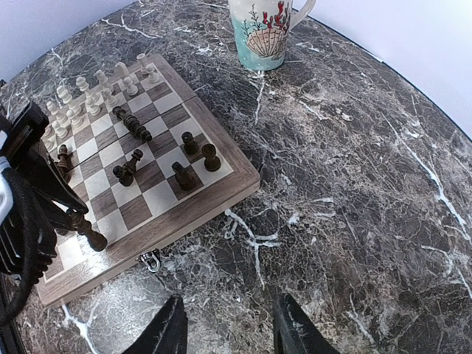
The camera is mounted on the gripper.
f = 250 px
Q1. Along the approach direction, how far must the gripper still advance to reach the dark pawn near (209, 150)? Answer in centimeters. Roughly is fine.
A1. 17 cm

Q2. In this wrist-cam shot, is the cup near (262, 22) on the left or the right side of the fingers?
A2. Right

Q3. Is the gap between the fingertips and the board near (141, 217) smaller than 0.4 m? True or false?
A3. True

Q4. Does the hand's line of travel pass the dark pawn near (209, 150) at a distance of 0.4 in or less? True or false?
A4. False

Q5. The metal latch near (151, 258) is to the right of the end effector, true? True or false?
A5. False

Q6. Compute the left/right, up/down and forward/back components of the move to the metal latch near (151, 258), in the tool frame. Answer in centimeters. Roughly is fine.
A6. 8 cm left / 9 cm down / 12 cm forward

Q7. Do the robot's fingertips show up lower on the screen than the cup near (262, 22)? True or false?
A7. True

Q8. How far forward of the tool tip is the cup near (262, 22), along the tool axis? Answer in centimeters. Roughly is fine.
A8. 28 cm

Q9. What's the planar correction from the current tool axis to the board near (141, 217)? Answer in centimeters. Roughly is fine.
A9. 9 cm left / 6 cm down

